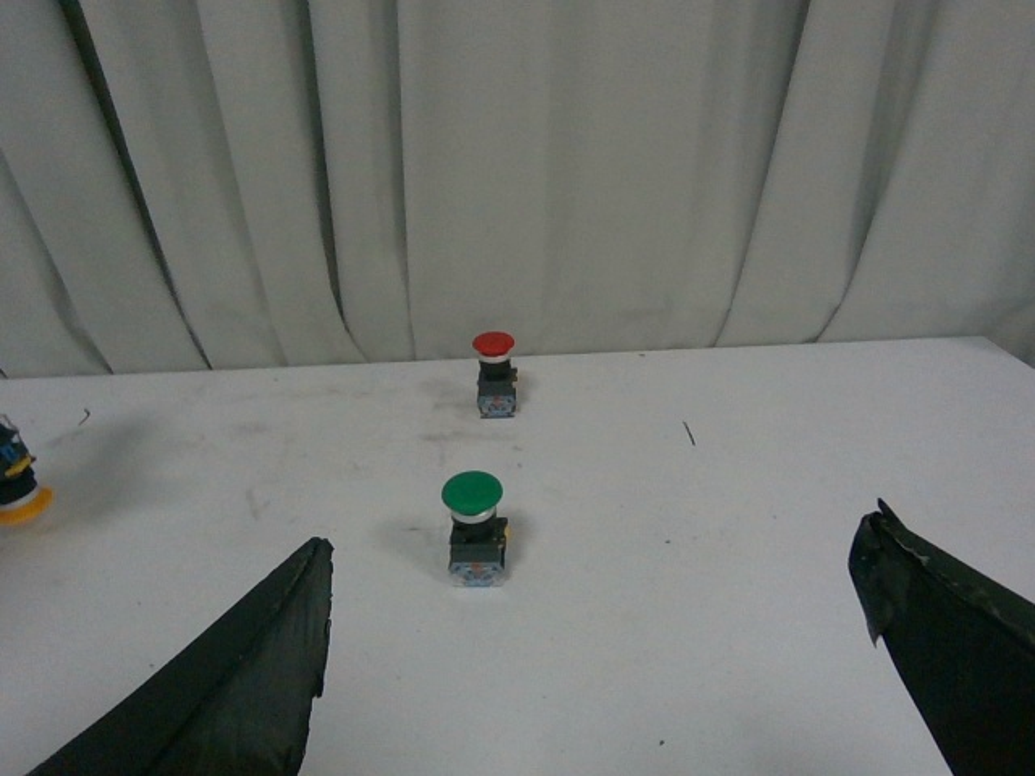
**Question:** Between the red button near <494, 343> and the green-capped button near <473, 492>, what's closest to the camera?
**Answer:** The green-capped button

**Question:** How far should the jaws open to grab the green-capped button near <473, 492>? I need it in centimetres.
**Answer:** 3.7 cm

